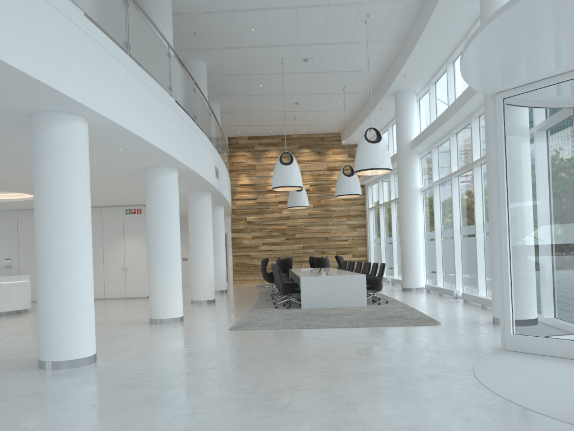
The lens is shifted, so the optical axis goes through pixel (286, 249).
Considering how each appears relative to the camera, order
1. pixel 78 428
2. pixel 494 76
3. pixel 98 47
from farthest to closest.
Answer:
pixel 98 47, pixel 494 76, pixel 78 428

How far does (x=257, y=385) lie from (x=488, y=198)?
212 inches

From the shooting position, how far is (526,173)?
5.81 m

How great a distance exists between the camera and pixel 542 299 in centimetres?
570

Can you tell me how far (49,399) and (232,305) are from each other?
27.1 feet

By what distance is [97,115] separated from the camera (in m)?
6.25

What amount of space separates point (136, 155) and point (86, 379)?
456cm

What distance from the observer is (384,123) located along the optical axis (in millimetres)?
19150

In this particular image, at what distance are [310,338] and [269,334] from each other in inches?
30.8

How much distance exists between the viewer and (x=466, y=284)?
1255 centimetres

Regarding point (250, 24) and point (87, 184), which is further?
point (250, 24)

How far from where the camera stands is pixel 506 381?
4.65 meters

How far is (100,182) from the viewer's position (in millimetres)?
11556

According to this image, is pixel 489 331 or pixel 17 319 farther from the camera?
pixel 17 319

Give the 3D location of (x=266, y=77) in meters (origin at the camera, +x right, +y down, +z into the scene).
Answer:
(-0.63, -5.28, 15.19)

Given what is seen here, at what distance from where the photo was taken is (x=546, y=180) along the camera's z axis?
563cm

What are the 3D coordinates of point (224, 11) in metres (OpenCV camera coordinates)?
(-1.38, -5.28, 11.01)

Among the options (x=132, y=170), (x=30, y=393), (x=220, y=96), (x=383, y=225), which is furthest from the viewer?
(x=383, y=225)

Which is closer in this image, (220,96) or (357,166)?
(357,166)

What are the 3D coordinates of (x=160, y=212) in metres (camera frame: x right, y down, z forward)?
(-2.48, -0.72, 9.75)

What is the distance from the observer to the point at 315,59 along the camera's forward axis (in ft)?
45.9

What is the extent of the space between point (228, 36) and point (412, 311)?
7931 mm

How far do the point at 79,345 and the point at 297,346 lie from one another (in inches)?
110
